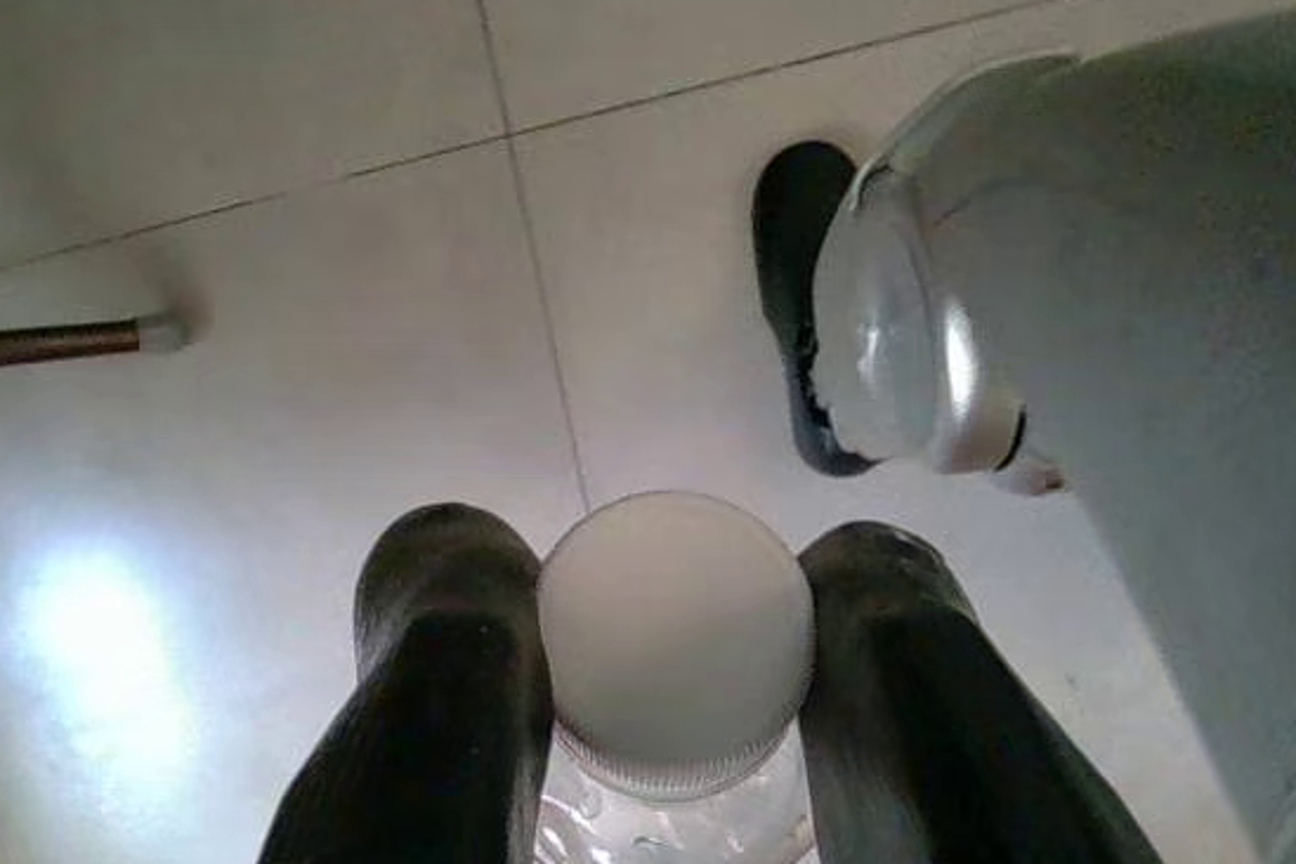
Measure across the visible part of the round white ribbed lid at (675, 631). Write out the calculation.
Real size ≈ 2.8 cm
Endpoints: (675, 494), (675, 796)
Apparent size = 796 - 494 = 302 px
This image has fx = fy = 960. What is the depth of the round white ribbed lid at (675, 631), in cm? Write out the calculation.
Distance = focal length · real size / apparent size = 960 · 2.8 / 302 = 8.9 cm
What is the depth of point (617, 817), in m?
0.098
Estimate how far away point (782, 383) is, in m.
0.600
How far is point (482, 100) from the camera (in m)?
0.583
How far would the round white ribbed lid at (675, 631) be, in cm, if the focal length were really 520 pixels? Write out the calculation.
Distance = focal length · real size / apparent size = 520 · 2.8 / 302 = 4.8 cm
